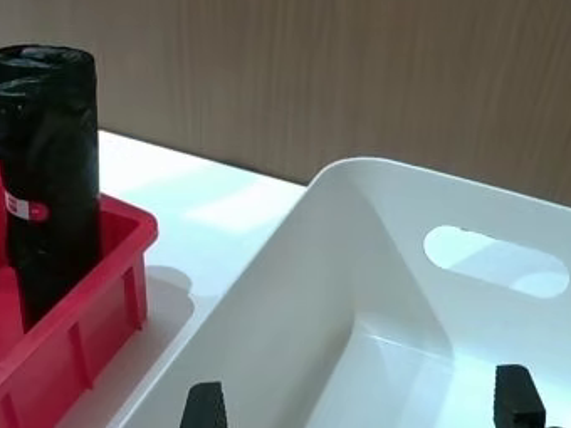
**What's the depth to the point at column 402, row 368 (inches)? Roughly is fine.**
~15 in

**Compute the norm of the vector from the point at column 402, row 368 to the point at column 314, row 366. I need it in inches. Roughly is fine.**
~2 in

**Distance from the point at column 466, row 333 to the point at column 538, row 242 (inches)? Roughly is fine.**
~3 in

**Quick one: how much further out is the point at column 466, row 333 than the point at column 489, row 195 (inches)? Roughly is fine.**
~2 in

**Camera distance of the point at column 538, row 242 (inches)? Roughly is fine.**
~13 in

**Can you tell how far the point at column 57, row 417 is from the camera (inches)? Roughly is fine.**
~14 in

